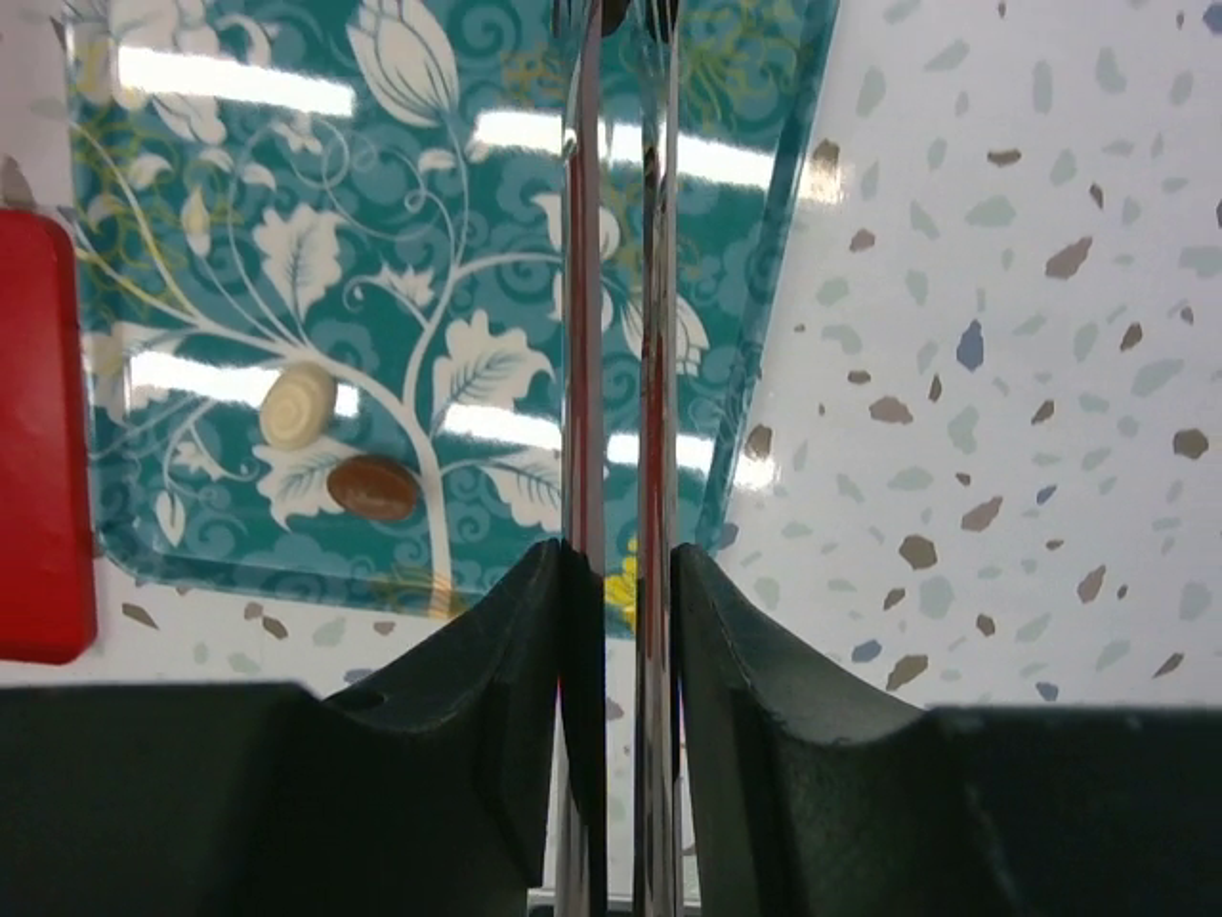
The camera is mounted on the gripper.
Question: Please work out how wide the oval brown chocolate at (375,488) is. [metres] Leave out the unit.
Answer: 0.04

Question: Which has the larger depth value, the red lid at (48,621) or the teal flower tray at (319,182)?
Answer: red lid

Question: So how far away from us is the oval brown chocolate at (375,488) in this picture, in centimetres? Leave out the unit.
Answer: 31

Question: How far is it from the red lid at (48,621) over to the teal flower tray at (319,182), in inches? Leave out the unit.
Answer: 9

